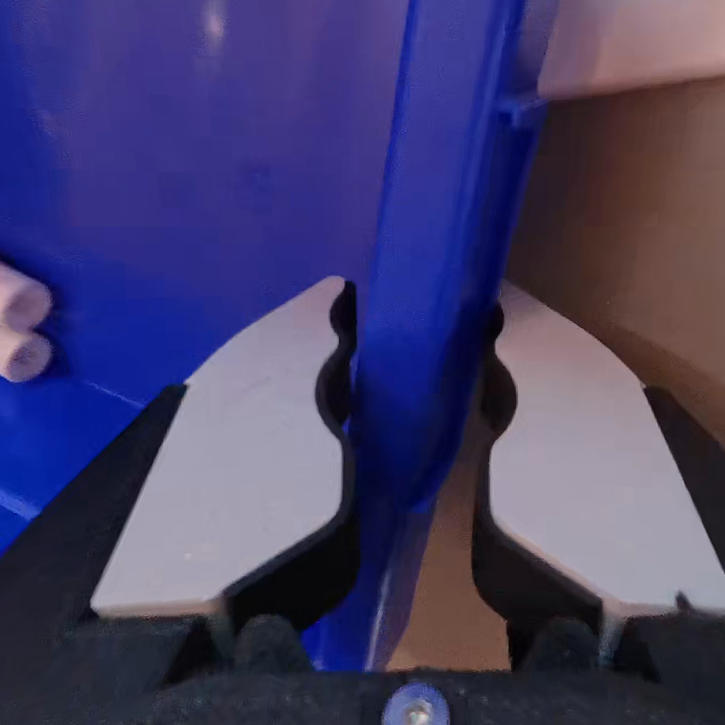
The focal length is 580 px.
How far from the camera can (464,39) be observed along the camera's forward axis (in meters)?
0.076

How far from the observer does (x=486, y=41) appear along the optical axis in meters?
0.074

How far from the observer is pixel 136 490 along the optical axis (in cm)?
8.0

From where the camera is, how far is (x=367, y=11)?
0.125m

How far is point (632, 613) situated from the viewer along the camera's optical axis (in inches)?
2.43

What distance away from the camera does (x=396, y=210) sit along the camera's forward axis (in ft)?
0.301

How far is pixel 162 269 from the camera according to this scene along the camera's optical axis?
0.611 ft

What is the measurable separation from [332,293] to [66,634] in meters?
0.072

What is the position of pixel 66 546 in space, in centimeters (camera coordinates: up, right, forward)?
(-2.1, -3.5, 7.4)

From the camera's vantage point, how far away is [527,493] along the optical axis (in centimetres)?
7.5

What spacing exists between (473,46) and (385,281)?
3.9 cm

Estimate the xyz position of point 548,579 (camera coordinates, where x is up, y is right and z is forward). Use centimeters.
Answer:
(-2.5, 2.2, 6.7)

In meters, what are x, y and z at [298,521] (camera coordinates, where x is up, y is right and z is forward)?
(-0.019, -0.007, 0.074)

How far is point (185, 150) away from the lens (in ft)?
0.538
